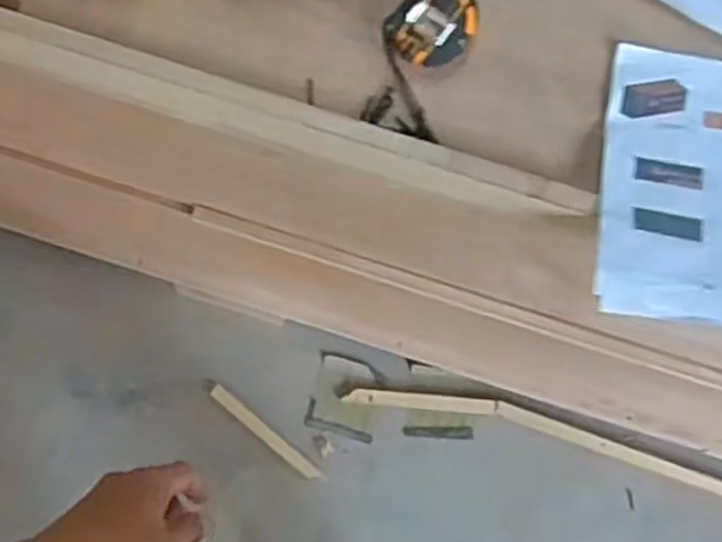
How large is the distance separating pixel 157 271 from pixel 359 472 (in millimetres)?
466

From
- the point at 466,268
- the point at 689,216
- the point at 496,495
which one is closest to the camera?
the point at 689,216

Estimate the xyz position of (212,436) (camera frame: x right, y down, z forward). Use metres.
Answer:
(-0.239, 0.266, 1.372)

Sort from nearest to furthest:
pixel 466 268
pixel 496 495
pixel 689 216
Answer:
pixel 689 216, pixel 466 268, pixel 496 495

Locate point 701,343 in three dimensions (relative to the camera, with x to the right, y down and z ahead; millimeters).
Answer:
(437, 93, 1080)

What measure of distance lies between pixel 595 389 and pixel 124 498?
90.0cm

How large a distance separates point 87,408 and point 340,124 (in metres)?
0.899

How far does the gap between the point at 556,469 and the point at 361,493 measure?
320 millimetres

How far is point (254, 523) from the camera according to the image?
135.9 cm

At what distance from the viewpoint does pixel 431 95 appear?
660 millimetres

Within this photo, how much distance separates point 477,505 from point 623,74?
0.874 metres

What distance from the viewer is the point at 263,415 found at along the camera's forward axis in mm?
1389

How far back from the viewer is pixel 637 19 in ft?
2.157

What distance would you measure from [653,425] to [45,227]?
3.415ft

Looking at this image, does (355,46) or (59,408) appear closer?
(355,46)

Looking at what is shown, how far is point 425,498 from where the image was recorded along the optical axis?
136.5 cm

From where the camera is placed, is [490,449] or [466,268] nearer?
[466,268]

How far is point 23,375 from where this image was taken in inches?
55.03

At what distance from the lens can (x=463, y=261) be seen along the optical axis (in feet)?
3.764

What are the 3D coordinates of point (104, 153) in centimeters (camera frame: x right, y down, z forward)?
(-37.8, -17.3, 125.9)

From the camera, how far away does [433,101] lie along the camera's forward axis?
0.661m

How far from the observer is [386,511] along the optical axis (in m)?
1.364
